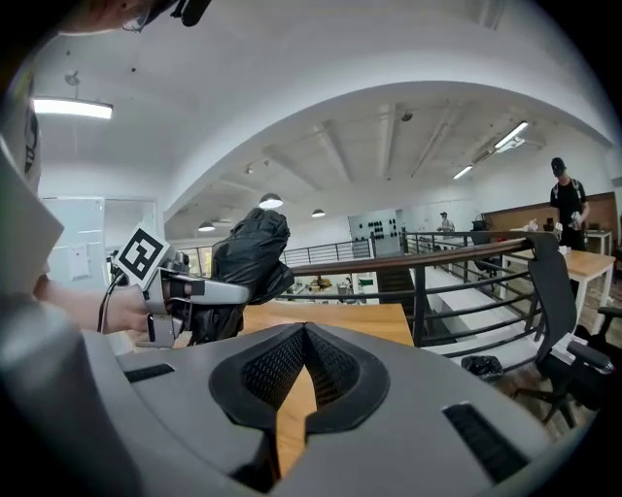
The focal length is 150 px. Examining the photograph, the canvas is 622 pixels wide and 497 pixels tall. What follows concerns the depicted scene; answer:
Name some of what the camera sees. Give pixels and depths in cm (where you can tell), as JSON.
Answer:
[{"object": "railing", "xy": [457, 261]}, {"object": "bunched-up black umbrella", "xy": [251, 255], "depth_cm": 21.5}]

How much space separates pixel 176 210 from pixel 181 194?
2.341ft

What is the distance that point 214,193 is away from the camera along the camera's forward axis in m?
4.46

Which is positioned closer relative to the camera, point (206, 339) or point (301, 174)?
point (206, 339)

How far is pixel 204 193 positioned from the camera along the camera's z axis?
4195mm

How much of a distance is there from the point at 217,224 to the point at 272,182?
100.24 inches

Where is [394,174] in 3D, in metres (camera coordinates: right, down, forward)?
(3.623, -3.232, 5.509)

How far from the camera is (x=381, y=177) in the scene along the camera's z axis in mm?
5912

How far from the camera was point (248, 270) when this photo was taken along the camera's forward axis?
8.36 inches

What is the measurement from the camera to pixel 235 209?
5941 mm

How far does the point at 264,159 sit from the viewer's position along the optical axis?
11.439 feet

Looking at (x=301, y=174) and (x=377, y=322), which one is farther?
(x=301, y=174)

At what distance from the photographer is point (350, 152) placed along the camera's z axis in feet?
13.18

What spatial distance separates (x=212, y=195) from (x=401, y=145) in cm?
645.0

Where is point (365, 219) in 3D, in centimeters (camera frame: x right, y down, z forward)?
(315.8, -163.5, 805.7)

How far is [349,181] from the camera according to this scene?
239.46 inches

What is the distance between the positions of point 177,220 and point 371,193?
8.03 meters

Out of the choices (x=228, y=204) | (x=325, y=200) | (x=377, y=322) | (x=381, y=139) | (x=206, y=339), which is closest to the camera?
(x=206, y=339)
